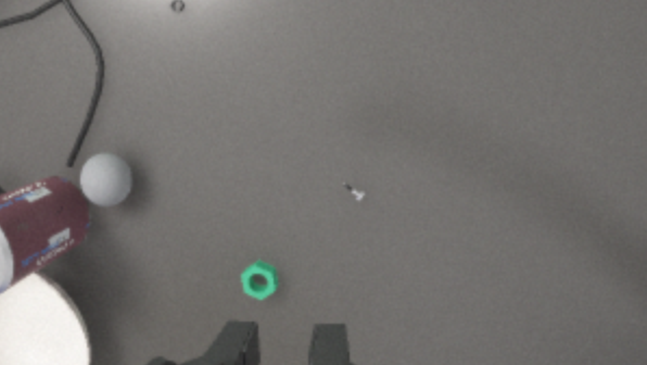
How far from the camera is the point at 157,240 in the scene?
46.8 centimetres

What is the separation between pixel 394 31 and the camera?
0.406 m

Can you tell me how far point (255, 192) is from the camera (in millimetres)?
447

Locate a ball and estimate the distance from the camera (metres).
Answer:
(105, 179), 0.419 metres

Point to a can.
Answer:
[16, 233]

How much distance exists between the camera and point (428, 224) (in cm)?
43.4

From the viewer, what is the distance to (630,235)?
1.359ft

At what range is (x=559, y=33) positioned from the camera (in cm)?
38.9

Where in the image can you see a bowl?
(33, 337)

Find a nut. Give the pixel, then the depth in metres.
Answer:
(252, 285), 0.457 metres
